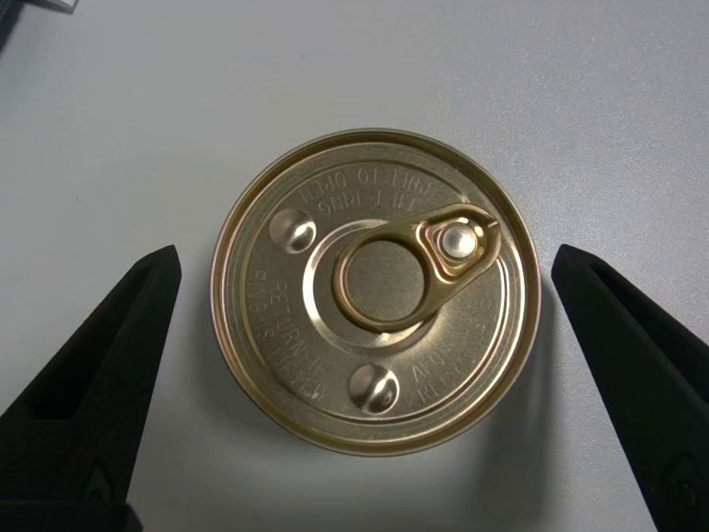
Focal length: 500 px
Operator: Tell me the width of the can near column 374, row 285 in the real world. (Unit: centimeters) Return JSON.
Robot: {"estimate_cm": 7.0}
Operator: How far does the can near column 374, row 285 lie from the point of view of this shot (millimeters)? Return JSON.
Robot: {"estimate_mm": 104}
